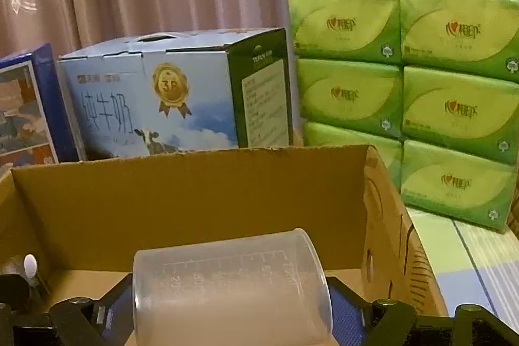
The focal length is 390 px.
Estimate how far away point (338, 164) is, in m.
0.288
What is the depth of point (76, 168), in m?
0.315
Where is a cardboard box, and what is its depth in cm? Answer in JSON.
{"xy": [203, 89], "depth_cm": 34.9}
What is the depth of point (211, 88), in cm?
34.3
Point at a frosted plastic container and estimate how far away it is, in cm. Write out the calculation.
Location: (249, 293)
Endpoints: (133, 308), (326, 284)
Span in the image = √((326 − 133)² + (308 − 284)²) = 194 px
Actual span ≈ 6.3 cm
Distance = focal length × actual span / span in the image = 390 × 6.3 / 194 = 12.7 cm
